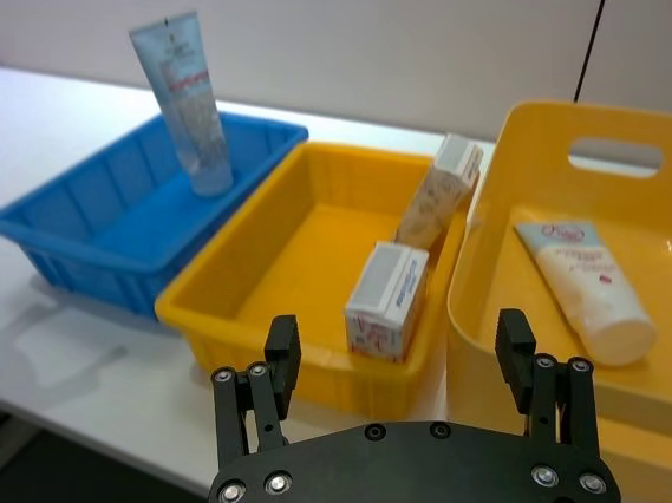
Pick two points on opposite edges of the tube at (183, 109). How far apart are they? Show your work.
Actual size ≈ 15.8 cm
Edge pixels: (162, 21), (205, 195)
Size in pixels = √((205 - 162)² + (195 - 21)²) = 179 px
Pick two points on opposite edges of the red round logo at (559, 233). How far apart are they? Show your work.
Actual size ≈ 3.6 cm
Edge pixels: (542, 233), (584, 233)
Size in pixels = 584 - 542 = 42 px
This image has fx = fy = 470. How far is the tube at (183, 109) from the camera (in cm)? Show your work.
Distance from the camera = focal length · actual size / size in pixels = 470 · 15.8 / 179 = 41.5 cm
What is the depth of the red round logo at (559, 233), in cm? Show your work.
Distance from the camera = focal length · actual size / size in pixels = 470 · 3.6 / 42 = 40.3 cm
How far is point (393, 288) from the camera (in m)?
0.254
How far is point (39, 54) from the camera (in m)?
0.722
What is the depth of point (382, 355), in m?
0.262
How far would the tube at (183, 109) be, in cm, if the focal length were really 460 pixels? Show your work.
Distance from the camera = focal length · actual size / size in pixels = 460 · 15.8 / 179 = 40.6 cm
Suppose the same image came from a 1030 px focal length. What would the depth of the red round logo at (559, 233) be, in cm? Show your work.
Distance from the camera = focal length · actual size / size in pixels = 1030 · 3.6 / 42 = 88.3 cm
